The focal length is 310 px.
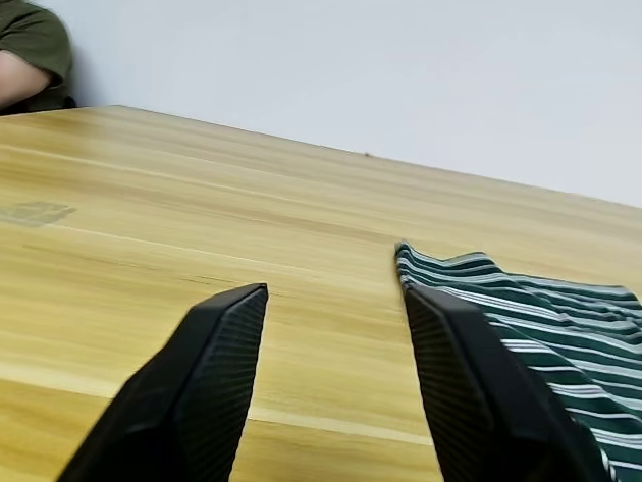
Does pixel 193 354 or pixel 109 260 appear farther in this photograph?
pixel 109 260

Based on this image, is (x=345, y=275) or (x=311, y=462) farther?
(x=345, y=275)

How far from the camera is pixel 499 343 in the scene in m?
0.061

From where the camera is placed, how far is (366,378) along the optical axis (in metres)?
0.197

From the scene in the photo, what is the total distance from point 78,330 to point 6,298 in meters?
0.060

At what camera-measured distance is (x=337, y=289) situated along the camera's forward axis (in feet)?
0.917

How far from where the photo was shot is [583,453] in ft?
0.139

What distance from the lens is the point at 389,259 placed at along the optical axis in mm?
347

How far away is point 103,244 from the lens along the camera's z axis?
0.272 meters

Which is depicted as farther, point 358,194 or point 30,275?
point 358,194

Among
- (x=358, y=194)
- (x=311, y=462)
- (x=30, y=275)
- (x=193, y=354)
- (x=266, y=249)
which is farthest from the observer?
(x=358, y=194)

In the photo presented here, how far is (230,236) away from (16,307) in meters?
0.170

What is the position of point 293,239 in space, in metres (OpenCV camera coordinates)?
(-0.030, -0.001, 0.346)

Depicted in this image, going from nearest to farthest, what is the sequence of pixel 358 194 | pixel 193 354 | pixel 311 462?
pixel 193 354 → pixel 311 462 → pixel 358 194

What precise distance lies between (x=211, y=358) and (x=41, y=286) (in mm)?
232

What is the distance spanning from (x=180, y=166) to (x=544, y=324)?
1.627 feet

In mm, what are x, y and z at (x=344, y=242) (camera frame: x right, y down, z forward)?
(28, 2, 363)

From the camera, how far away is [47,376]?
160mm

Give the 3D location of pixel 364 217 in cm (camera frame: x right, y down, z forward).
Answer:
(6.2, -3.3, 44.2)

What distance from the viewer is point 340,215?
0.430m

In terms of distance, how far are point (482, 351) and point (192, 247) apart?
0.928ft

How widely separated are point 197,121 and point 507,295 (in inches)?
29.25

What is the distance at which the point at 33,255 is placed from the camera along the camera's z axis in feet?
0.793
